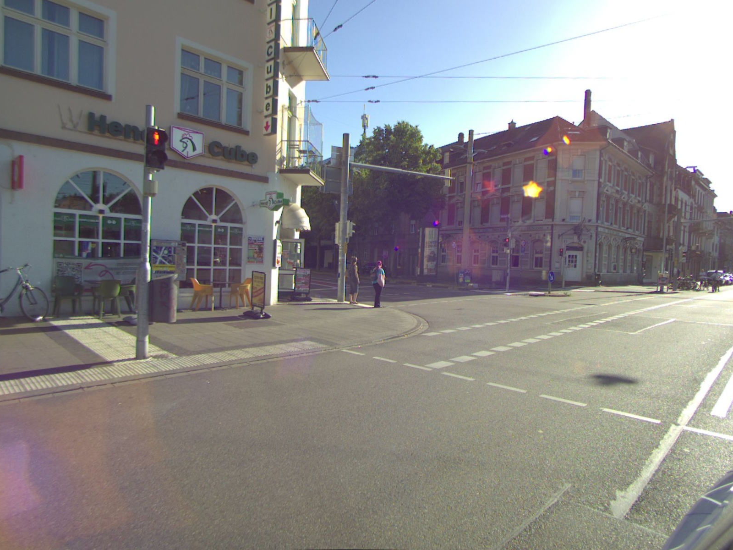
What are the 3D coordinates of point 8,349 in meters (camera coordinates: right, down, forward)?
(-5.39, 1.08, 6.66)

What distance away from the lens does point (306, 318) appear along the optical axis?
11.2 metres

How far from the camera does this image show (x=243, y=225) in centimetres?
1375

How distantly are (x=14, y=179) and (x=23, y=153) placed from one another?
583 millimetres

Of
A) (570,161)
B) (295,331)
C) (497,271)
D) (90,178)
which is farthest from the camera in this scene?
(497,271)

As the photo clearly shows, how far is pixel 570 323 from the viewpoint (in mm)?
12023

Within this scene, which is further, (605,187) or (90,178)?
(605,187)

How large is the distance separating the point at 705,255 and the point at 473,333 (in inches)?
3154

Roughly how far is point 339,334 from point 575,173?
131ft

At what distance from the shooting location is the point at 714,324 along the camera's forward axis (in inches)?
494

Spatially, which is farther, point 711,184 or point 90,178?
point 711,184

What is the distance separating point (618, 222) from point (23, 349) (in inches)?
1728

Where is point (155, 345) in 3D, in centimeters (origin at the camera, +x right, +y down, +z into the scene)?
(-343, 110, 727)

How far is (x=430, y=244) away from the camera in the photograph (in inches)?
1333

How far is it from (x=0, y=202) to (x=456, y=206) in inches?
1677

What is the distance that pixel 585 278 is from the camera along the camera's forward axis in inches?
1462

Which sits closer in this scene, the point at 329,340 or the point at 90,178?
the point at 329,340

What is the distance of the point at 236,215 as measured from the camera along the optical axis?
1429 cm

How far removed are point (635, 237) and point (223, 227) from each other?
43.8 meters

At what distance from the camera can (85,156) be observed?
34.4 feet

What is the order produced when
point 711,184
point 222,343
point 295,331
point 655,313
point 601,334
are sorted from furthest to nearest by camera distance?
point 711,184
point 655,313
point 601,334
point 295,331
point 222,343

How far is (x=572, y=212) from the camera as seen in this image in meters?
37.2

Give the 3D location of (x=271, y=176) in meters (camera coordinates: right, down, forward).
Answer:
(-2.98, -2.98, 14.10)
